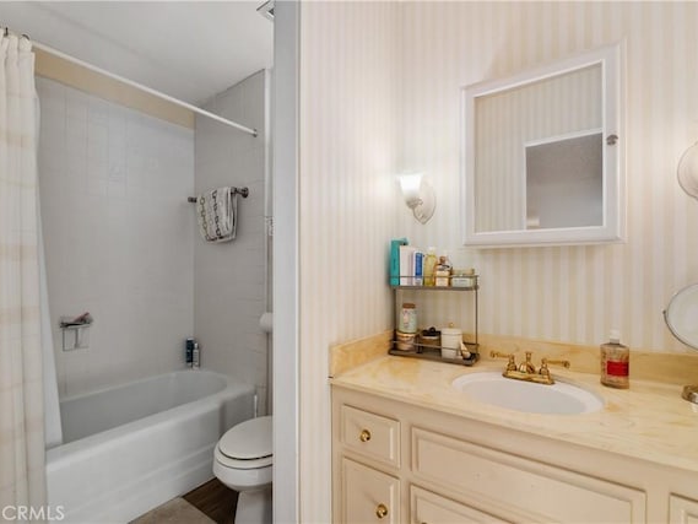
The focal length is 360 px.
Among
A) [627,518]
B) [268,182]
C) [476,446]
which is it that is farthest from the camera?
[268,182]

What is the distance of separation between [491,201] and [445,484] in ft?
3.21

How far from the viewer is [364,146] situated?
1.44 meters

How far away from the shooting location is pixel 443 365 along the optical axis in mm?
1369

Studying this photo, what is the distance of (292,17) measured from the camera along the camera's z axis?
44.1 inches

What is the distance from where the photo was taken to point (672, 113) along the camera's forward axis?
44.6 inches

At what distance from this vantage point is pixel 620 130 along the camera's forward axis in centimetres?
116

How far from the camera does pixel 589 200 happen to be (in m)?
1.21

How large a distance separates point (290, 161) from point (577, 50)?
1.10 m

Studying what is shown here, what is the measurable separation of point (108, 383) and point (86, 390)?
0.12m

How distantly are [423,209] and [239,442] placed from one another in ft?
4.25

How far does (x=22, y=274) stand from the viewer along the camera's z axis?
4.48 feet

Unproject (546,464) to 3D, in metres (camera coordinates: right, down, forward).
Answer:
(0.46, 0.47, 0.84)

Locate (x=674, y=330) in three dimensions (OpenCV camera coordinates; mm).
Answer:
(937, 198, 1041)

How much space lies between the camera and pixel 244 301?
7.89ft

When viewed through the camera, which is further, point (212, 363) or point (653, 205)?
point (212, 363)

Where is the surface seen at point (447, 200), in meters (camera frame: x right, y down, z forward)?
(0.42, -0.26, 1.53)

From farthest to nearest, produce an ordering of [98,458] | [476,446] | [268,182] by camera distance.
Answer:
1. [268,182]
2. [98,458]
3. [476,446]

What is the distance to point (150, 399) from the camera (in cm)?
247

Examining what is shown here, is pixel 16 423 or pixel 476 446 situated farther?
pixel 16 423

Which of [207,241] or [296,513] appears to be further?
[207,241]

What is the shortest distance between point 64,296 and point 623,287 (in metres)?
2.78

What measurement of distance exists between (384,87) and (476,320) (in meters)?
1.08
